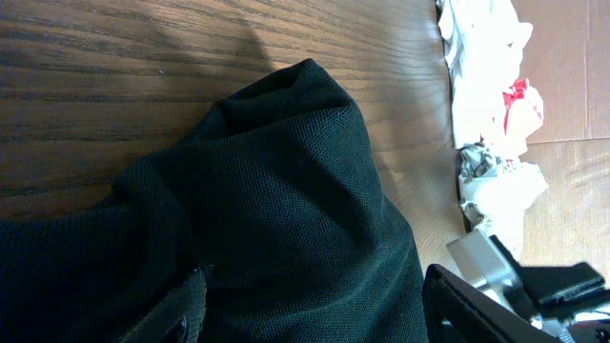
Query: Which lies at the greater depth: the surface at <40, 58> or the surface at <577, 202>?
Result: the surface at <577, 202>
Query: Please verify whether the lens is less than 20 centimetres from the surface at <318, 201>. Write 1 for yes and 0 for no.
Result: 1
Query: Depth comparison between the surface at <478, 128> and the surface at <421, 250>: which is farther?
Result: the surface at <478, 128>
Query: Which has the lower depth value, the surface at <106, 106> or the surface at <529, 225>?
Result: the surface at <106, 106>
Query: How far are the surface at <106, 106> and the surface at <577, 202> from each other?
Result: 95.3 centimetres
